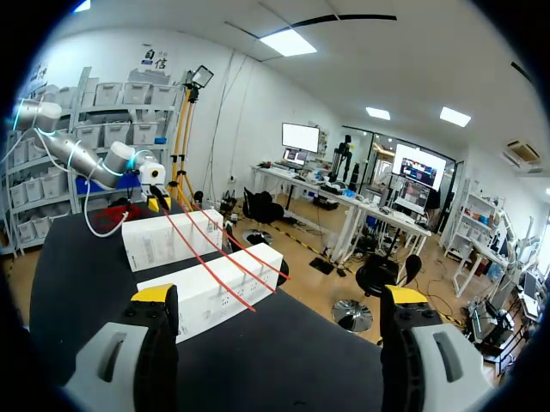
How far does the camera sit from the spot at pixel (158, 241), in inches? I'd say 14.1in.
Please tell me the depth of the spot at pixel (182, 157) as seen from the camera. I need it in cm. Somewhere near 188.3cm.
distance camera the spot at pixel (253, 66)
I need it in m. The depth is 2.405m.
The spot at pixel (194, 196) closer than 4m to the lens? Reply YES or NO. YES.
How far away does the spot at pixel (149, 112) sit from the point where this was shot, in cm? Roughly 121.0cm from the viewpoint.
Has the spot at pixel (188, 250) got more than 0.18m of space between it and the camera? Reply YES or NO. YES.
